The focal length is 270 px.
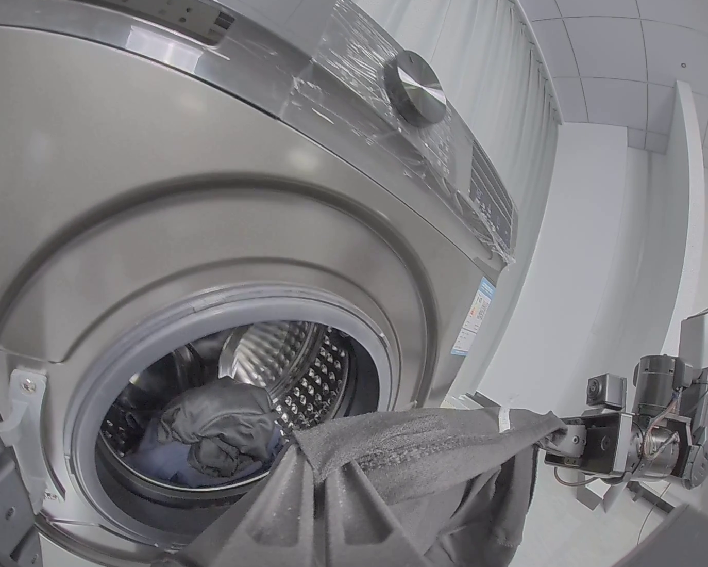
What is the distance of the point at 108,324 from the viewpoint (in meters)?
0.11

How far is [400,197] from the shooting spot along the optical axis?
0.676ft

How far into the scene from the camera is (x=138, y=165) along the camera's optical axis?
0.322 ft

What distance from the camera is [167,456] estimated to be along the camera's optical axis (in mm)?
275

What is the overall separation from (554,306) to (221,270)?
2699mm

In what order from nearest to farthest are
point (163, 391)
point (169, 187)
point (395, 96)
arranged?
point (169, 187) → point (395, 96) → point (163, 391)

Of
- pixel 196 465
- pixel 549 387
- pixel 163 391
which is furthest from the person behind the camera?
pixel 549 387

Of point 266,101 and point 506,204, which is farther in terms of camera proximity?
point 506,204

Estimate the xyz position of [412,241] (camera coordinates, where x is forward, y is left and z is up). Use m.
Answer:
(0.232, -0.051, 0.037)

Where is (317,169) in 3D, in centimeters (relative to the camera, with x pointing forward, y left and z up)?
(15.8, 2.1, 7.0)

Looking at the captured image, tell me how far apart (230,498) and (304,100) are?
433 mm

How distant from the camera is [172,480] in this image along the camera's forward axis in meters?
0.26

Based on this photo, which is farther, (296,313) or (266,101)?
(296,313)

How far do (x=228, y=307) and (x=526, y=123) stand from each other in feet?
7.68

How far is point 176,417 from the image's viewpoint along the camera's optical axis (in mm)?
305

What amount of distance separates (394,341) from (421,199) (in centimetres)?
14.1

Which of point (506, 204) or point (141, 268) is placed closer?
point (141, 268)

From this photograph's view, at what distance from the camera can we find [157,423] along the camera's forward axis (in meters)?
0.32

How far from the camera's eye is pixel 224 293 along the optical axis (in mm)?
149

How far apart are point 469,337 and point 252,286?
0.32 metres

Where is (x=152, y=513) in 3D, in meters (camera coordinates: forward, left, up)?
(0.172, 0.206, -0.246)

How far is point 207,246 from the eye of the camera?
138 mm

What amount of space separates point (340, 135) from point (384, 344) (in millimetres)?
184
